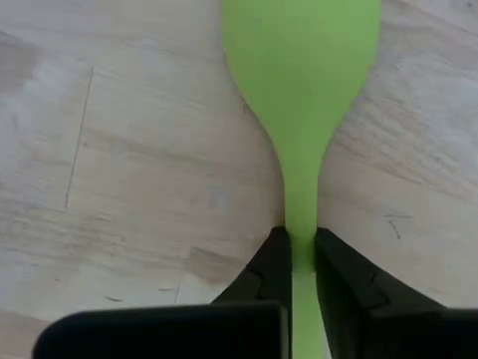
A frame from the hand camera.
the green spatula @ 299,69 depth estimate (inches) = 3.6
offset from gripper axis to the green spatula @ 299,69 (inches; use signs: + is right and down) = -0.1, -2.1
